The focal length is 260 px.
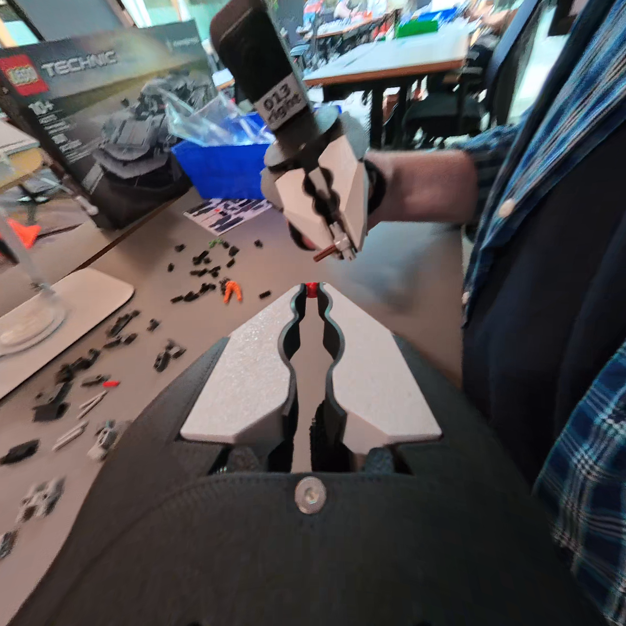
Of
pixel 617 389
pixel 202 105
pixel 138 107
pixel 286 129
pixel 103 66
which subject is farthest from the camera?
pixel 202 105

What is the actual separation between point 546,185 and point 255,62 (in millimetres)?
207

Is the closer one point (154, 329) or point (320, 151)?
point (320, 151)

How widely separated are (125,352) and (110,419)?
81mm

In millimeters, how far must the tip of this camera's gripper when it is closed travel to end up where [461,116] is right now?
1995

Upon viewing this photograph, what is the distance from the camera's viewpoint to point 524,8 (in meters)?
1.335

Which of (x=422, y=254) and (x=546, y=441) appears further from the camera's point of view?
(x=422, y=254)

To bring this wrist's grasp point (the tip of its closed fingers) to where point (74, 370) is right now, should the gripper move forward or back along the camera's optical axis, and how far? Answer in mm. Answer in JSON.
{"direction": "forward", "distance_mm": 143}

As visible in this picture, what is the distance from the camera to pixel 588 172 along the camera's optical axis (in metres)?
0.131

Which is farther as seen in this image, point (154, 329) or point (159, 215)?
point (159, 215)

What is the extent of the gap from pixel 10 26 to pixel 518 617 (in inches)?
281.37

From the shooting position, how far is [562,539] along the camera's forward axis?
4.92 inches

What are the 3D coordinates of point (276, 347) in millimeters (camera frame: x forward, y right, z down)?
(90, -12, 12)

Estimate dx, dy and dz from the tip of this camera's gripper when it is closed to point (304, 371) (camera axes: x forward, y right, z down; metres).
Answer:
(0.101, -0.008, 0.071)

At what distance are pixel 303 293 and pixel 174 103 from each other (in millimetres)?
509

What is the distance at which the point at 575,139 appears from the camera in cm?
13.1

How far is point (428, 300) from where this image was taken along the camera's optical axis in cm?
28.9

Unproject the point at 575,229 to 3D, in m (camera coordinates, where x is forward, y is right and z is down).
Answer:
(0.136, 0.135, -0.043)

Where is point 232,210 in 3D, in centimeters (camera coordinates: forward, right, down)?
(51.3, -15.6, -20.0)

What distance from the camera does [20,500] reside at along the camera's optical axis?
0.211 metres

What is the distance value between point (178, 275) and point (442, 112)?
80.77 inches

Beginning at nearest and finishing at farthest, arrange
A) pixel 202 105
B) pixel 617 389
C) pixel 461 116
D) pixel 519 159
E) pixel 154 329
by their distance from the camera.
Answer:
pixel 617 389 → pixel 519 159 → pixel 154 329 → pixel 202 105 → pixel 461 116

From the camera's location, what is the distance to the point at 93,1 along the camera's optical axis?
59.6 cm

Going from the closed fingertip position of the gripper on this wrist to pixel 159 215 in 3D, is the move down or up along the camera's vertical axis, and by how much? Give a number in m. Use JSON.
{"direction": "up", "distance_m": 0.189}

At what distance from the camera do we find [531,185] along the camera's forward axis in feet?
0.521

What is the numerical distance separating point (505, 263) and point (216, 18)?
0.255 meters

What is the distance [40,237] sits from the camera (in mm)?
2492
